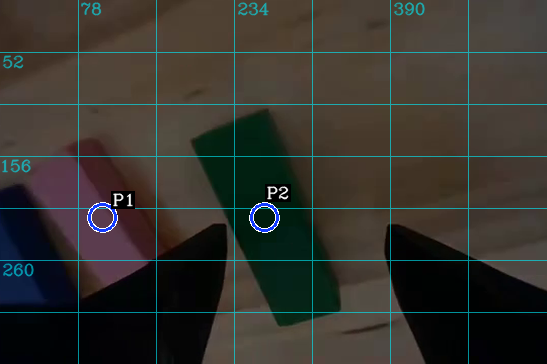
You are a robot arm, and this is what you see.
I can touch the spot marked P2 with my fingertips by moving 1.5 centimetres left, 0.7 centimetres up and 0.5 centimetres forward.
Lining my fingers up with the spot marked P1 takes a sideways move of 7.7 centimetres left.
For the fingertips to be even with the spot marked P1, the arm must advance 1.6 centimetres.
